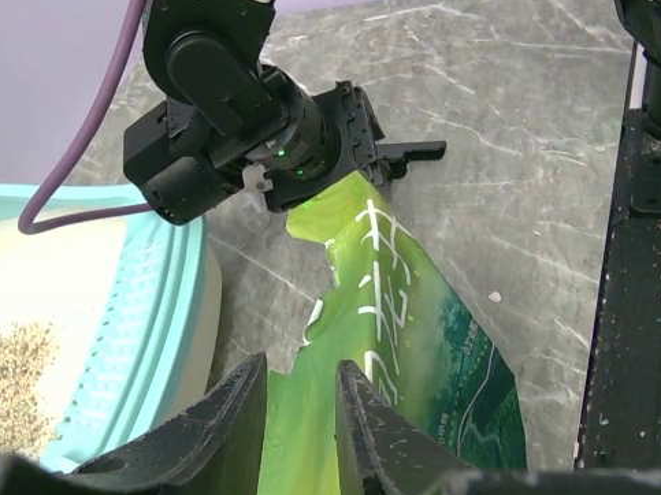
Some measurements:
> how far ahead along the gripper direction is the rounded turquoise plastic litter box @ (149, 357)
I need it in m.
~0.134 m
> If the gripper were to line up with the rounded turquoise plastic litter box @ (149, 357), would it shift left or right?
left
